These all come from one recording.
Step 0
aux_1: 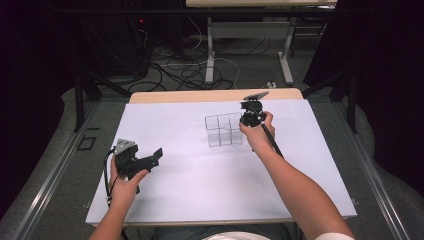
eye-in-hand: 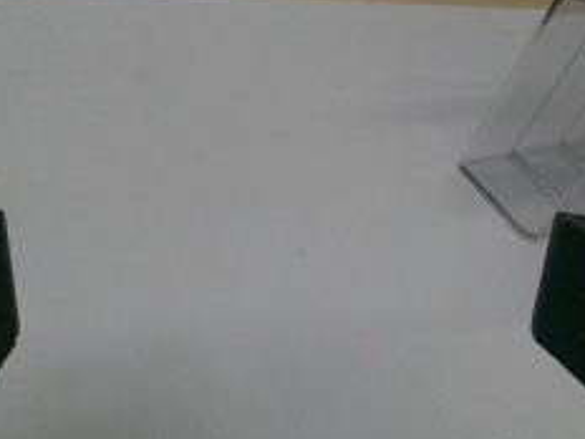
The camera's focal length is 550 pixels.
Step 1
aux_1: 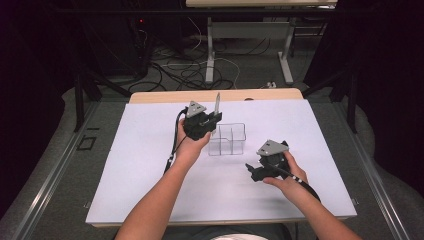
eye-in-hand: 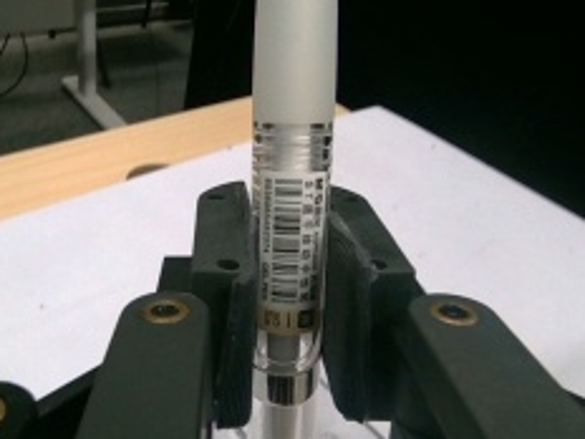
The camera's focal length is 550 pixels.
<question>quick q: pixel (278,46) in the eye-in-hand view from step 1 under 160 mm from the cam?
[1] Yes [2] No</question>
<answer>[1] Yes</answer>
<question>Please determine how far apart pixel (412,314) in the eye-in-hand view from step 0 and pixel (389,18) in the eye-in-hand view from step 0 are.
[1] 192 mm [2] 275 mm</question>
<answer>[2] 275 mm</answer>
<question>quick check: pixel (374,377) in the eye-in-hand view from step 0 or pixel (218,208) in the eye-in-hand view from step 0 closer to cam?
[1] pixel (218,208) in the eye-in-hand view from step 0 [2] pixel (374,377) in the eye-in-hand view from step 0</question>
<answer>[2] pixel (374,377) in the eye-in-hand view from step 0</answer>
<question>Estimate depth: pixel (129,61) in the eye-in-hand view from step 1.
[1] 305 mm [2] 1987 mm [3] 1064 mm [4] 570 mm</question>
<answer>[2] 1987 mm</answer>
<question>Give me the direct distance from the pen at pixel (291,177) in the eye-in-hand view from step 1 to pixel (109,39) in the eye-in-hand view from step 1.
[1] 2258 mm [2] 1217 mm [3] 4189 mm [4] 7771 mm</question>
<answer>[1] 2258 mm</answer>
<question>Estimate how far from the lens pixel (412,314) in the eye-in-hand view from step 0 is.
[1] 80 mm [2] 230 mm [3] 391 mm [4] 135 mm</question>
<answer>[2] 230 mm</answer>
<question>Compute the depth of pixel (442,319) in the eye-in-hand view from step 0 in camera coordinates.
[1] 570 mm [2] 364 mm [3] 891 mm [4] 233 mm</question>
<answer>[4] 233 mm</answer>
